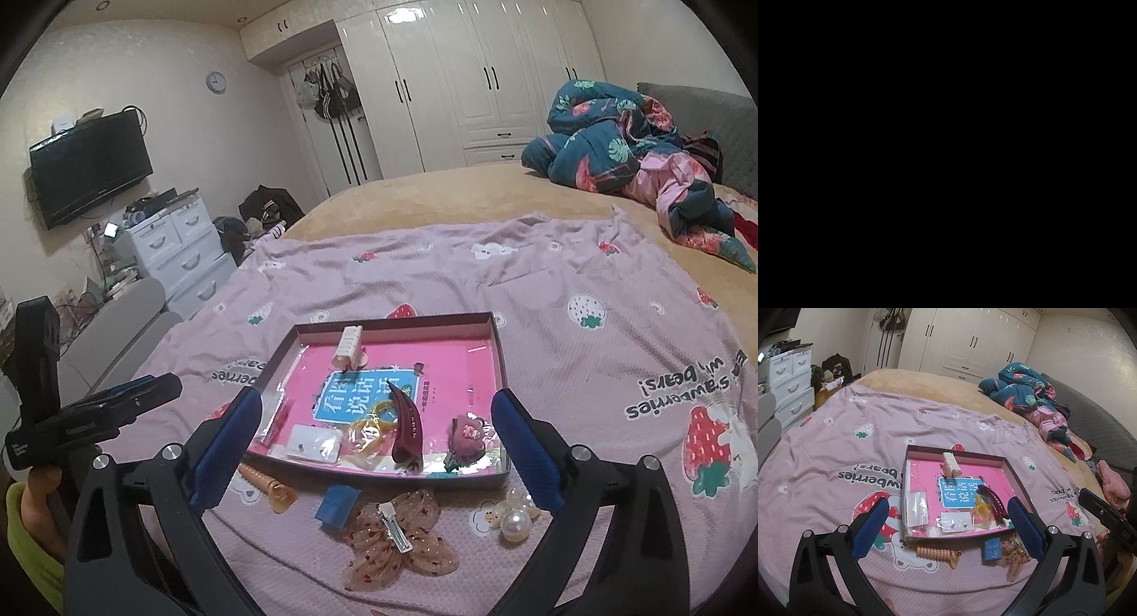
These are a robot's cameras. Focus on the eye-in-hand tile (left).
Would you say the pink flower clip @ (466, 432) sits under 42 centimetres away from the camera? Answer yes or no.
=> yes
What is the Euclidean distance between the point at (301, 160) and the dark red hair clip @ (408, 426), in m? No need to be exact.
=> Around 3.46 metres, point to point.
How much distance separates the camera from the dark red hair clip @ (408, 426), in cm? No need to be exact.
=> It's 27 centimetres away.
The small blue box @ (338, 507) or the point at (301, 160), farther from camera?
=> That's the point at (301, 160).
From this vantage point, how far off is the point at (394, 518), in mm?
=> 190 millimetres or so.
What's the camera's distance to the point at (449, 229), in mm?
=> 674 millimetres or so.
